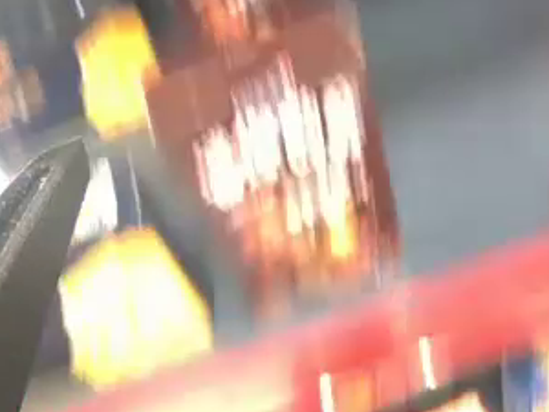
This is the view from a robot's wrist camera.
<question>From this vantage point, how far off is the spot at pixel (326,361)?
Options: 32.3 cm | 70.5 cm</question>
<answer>32.3 cm</answer>
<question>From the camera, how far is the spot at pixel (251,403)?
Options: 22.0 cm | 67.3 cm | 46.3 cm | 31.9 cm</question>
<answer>31.9 cm</answer>
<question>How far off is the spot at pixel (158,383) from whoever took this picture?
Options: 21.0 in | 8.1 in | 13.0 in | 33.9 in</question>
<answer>13.0 in</answer>
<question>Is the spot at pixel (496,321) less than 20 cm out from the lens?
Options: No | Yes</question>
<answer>No</answer>
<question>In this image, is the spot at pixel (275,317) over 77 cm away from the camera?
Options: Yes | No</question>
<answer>No</answer>
